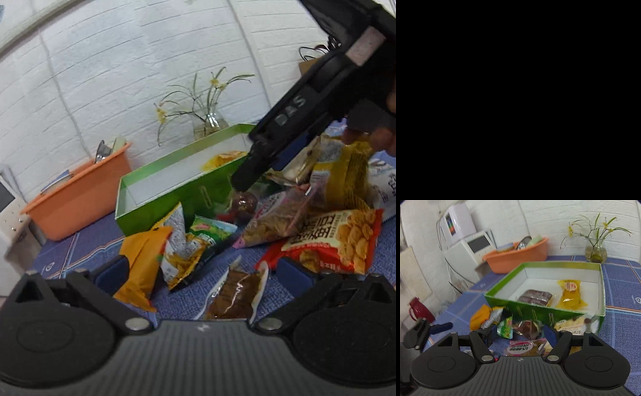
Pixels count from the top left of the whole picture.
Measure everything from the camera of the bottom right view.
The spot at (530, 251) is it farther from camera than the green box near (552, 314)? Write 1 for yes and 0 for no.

1

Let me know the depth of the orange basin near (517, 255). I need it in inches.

16.7 inches

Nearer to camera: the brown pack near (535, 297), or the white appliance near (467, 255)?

the brown pack

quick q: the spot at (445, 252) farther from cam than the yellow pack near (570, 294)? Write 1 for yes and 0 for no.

1

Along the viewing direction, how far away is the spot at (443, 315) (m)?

0.418 metres

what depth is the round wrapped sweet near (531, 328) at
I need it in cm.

20.3 centimetres

